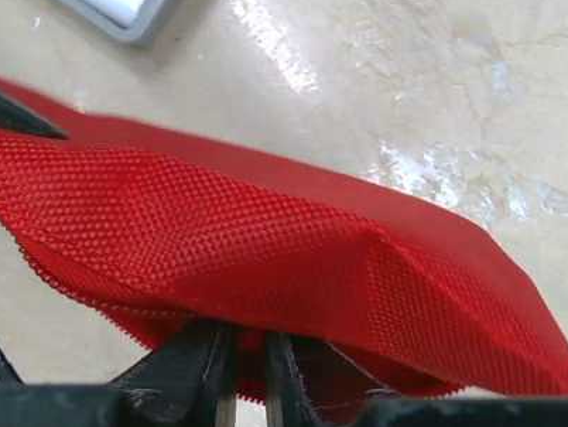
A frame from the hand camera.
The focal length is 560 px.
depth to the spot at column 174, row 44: 33.9 centimetres
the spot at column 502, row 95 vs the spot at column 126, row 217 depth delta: 23.7 centimetres
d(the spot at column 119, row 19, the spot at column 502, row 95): 22.4 centimetres
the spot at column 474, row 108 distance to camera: 32.7 centimetres
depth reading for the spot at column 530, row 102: 32.5 centimetres
